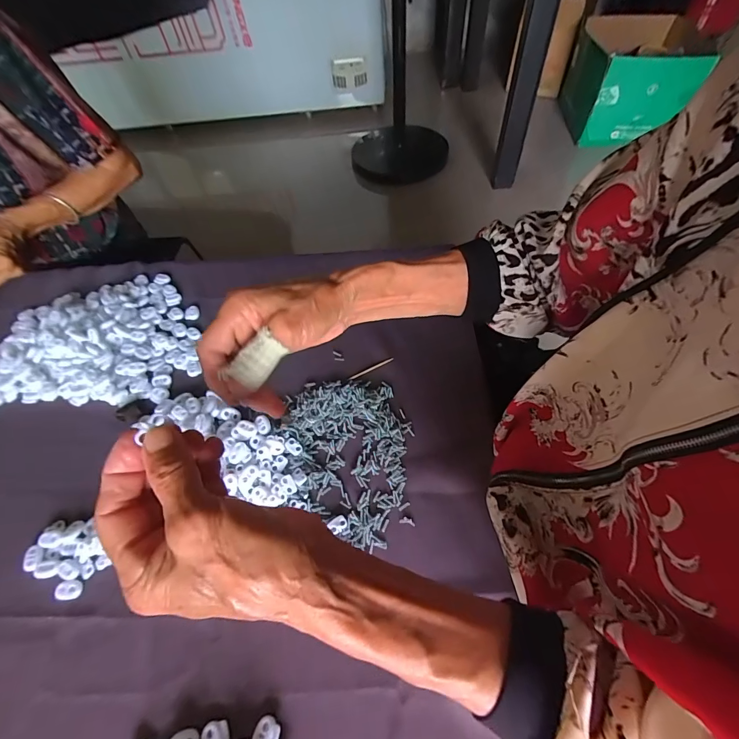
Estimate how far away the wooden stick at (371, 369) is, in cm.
45.6
